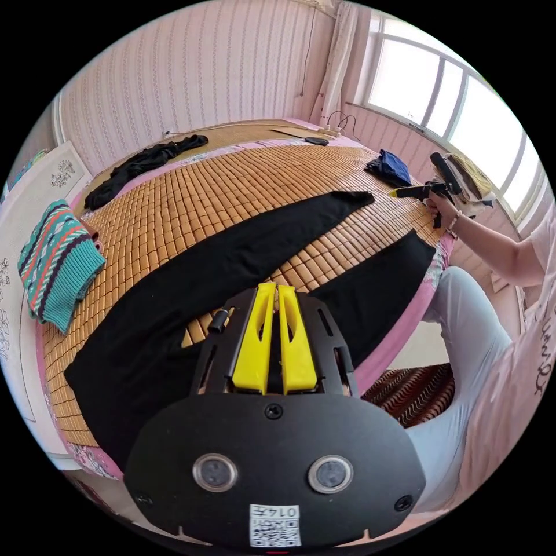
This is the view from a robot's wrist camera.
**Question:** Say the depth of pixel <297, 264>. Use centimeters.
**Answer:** Estimated at 27.0 cm.

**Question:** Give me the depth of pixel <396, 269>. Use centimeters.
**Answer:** About 28.7 cm from the camera.

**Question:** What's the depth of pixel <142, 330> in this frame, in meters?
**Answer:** That's 0.183 m.

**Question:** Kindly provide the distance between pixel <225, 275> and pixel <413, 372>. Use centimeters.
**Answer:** It's about 57.3 cm.

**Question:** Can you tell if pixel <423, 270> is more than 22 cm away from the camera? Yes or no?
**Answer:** Yes.

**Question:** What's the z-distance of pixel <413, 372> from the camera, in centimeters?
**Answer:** Maybe 34.8 cm.

